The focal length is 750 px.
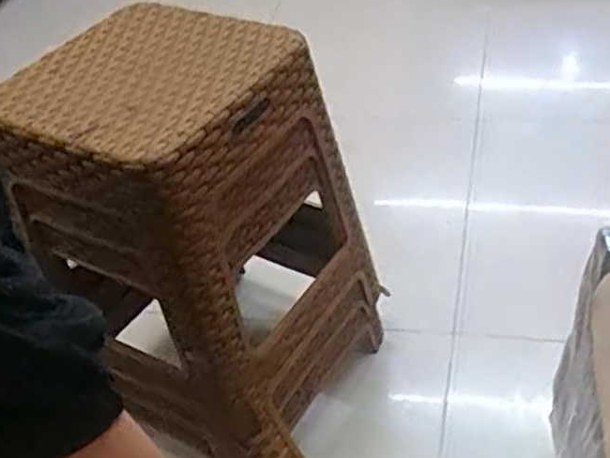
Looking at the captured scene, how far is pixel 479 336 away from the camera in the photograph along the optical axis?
3.786 ft

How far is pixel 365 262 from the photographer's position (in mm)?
1074

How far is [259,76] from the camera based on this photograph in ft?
2.66

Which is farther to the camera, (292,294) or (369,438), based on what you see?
(292,294)

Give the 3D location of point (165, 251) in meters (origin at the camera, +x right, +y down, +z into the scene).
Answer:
(-0.143, 0.024, 0.782)

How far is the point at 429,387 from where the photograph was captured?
117.3cm

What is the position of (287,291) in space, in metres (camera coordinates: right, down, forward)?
(-0.029, 0.106, 1.285)

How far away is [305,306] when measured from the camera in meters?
1.01

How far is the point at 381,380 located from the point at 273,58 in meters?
0.58

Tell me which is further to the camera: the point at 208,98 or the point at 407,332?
the point at 407,332

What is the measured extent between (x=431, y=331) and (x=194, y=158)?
57.1 cm

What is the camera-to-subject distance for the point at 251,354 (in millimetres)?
920

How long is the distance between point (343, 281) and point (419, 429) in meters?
0.29

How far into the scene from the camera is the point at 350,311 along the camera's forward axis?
3.567ft

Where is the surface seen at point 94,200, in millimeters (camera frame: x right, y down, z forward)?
(-214, -29, 781)

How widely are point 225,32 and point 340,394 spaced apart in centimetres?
59.8

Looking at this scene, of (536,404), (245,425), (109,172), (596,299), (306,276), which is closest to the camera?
(596,299)

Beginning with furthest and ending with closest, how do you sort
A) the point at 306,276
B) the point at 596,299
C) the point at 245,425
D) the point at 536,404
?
the point at 306,276 > the point at 536,404 > the point at 245,425 > the point at 596,299

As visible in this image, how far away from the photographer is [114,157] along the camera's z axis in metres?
0.73

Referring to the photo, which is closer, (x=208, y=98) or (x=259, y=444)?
(x=208, y=98)

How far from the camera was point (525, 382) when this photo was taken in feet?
3.66

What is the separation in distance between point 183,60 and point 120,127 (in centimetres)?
15.9

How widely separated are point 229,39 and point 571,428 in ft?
1.84
